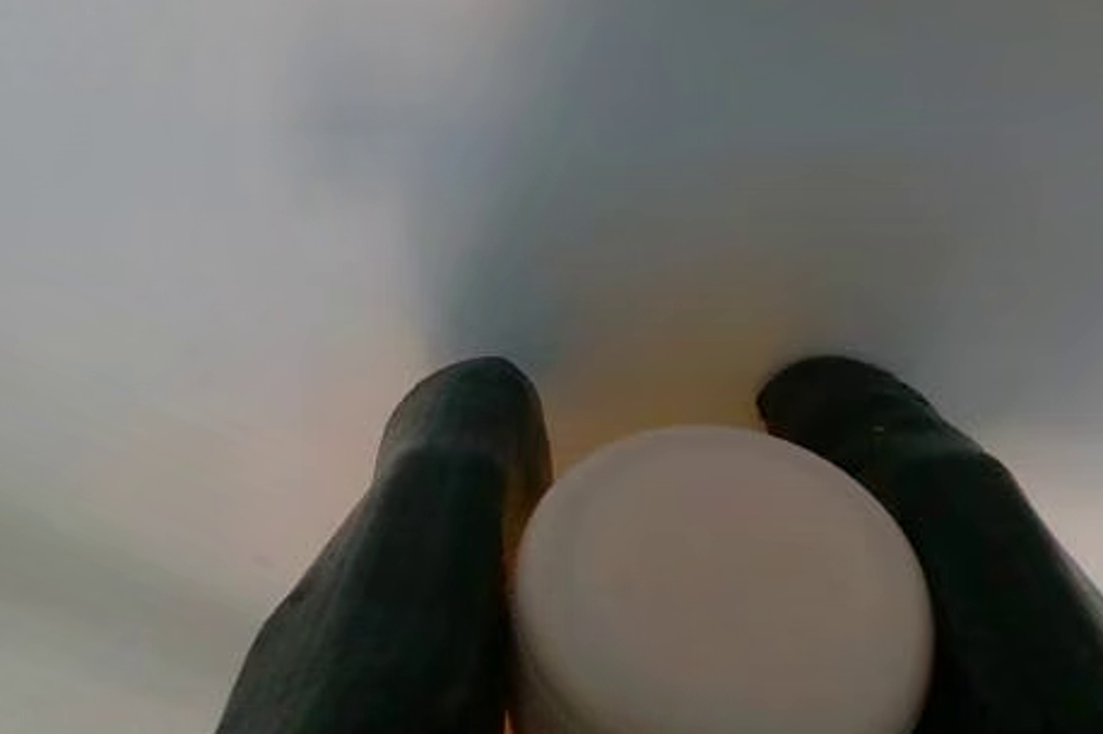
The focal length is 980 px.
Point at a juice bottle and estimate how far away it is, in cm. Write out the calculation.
Position in the image: (714, 655)
Endpoints: (518, 681), (925, 692)
Size in the image = √((925 - 518)² + (692 - 681)²) = 407 px
Actual size ≈ 2.6 cm
Depth = focal length × actual size / size in the image = 980 × 2.6 / 407 = 6.3 cm
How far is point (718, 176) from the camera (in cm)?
8.8
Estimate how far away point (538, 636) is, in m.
0.063
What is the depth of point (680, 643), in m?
0.061
